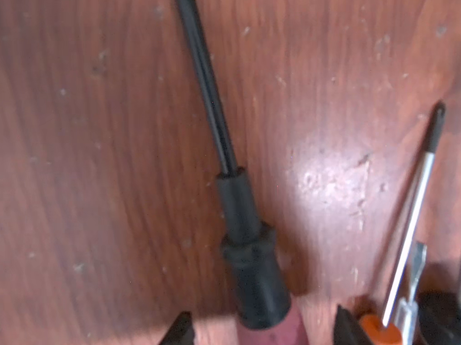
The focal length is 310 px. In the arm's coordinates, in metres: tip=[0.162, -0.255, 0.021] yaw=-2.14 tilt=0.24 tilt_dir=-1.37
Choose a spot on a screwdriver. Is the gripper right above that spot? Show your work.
Screwdriver: at (271, 331)
Where the gripper would land: (268, 316)
Gap right in the image ≈ -0.001 m
Gap up in the image ≈ 0.001 m
Image right, in the arm's axes = (cos(yaw), sin(yaw)) = (cos(-2.14), sin(-2.14)) = (-0.539, -0.842)
Image up, in the arm's axes = (-sin(yaw), cos(yaw)) = (0.842, -0.539)
Move = gap right * image right + gap up * image up = -0.001 * (-0.539, -0.842) + 0.001 * (0.842, -0.539) = (0.001, 0.000) m
Goal = tip + move = (0.162, -0.255) + (0.001, 0.000) = (0.163, -0.255) m
Length of the move = sqrt(0.001^2 + 0.000^2) = 0.001 m
Lined up (within 0.02 m)? 0.001 < 0.02, so yes
